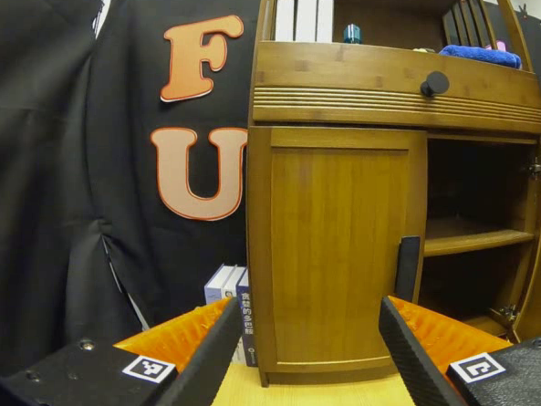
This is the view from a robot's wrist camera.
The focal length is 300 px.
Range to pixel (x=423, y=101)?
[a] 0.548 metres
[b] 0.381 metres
b
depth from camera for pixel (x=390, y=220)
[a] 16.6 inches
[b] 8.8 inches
a
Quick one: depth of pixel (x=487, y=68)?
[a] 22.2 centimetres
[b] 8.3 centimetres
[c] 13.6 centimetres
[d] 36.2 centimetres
d
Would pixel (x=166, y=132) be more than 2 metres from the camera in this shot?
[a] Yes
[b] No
b
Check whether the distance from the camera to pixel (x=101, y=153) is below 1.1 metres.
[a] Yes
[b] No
a
